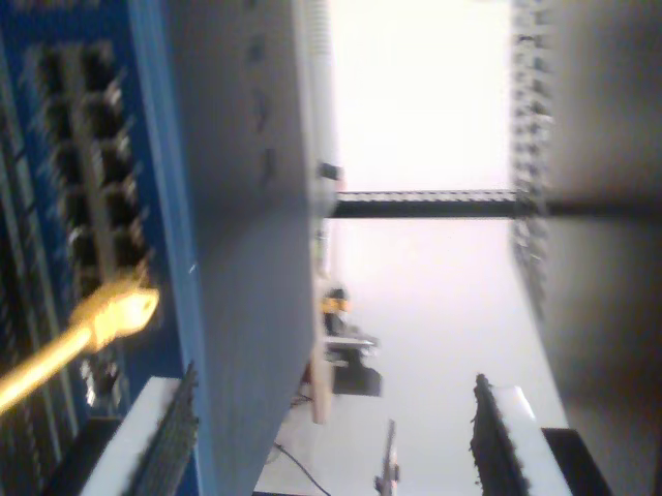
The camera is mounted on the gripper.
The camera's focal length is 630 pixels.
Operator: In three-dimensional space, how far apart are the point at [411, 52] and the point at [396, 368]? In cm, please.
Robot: Just about 49.3 centimetres.
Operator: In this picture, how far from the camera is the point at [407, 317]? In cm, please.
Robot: The camera is 101.7 centimetres from the point at [407, 317].
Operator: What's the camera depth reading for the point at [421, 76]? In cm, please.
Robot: I'd estimate 90.3 centimetres.
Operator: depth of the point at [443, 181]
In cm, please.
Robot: That's 94.3 centimetres.
